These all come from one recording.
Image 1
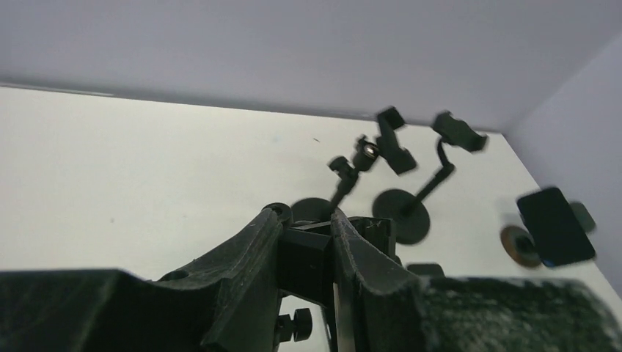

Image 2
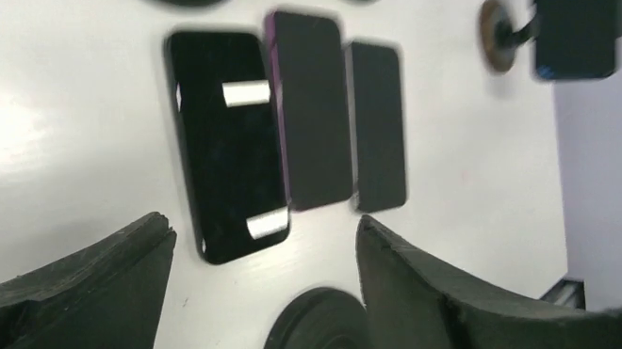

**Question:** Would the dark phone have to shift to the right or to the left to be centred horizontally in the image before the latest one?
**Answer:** Left

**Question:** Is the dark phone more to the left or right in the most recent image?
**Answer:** Left

